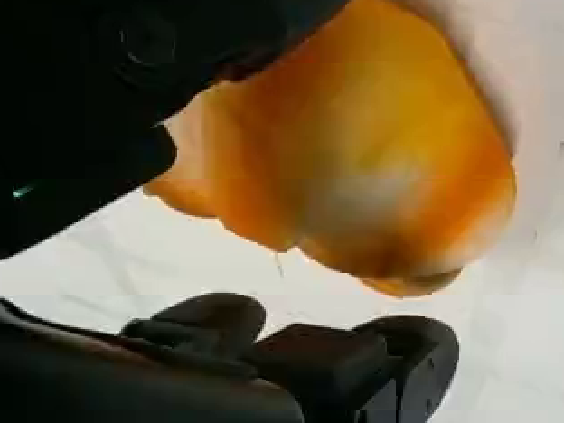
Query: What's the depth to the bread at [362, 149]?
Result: 6 inches
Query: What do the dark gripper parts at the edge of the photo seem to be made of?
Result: They seem to be made of black plastic or coated metal.
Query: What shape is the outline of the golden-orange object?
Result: Rounded and lumpy
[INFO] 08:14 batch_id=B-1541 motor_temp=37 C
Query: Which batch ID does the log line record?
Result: B-1541
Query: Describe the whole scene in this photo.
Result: A lumpy golden-orange object that looks like bread rests on a pale surface. Dark gripper parts come in from the left side, above and below. The picture is somewhat blurry.
